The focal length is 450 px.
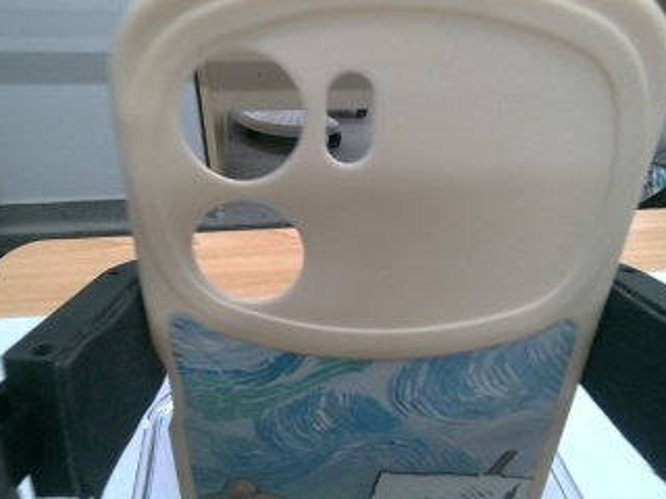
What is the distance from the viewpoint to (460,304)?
0.251 ft

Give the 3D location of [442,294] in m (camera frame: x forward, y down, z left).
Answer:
(0.076, 0.007, -0.018)

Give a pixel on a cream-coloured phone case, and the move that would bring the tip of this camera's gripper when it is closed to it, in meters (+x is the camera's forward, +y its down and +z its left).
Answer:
(386, 240), offset (-0.042, -0.009, -0.003)

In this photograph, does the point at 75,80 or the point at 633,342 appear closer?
the point at 633,342

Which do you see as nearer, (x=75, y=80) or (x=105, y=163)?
(x=75, y=80)

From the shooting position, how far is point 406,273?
0.07 meters

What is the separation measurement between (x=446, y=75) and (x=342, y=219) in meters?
0.03

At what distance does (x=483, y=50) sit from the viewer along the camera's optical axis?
6.3 centimetres

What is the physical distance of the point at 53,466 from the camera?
63mm

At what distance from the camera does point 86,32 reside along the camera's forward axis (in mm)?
1030

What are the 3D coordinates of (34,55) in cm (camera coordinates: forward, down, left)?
(103.4, -46.0, 70.5)

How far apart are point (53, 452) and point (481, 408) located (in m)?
0.07

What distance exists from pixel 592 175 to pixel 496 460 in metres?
0.06

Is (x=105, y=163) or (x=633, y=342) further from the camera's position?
(x=105, y=163)

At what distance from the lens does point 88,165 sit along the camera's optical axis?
1206 mm

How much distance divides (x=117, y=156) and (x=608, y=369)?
4.345 ft

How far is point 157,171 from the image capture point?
6.5 cm

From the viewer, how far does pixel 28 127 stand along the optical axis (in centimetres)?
112.1
